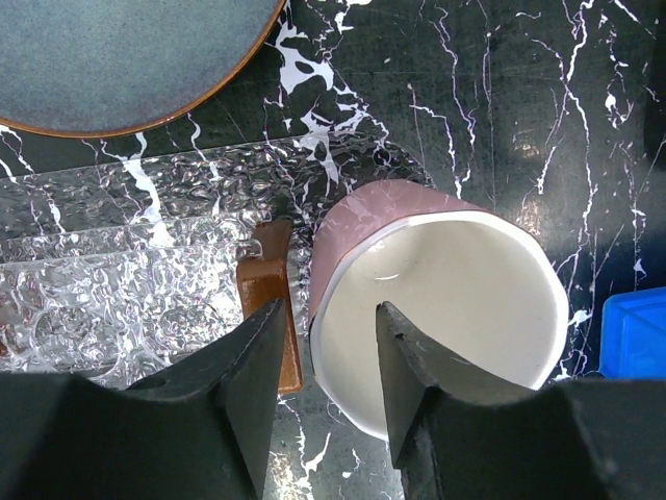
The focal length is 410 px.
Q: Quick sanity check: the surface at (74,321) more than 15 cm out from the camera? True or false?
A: true
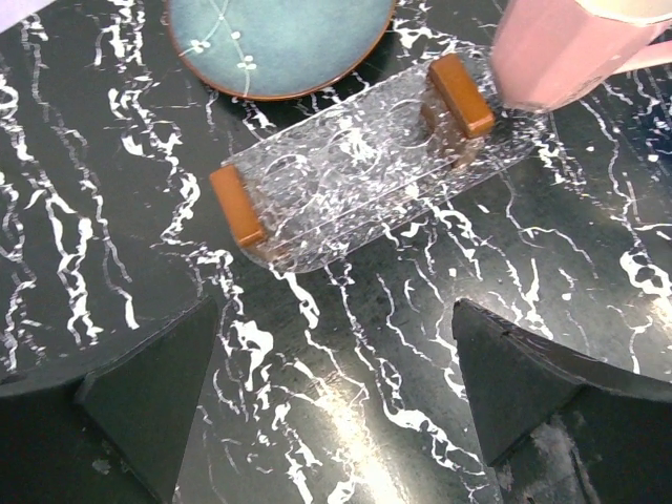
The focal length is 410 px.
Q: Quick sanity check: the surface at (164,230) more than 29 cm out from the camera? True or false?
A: true
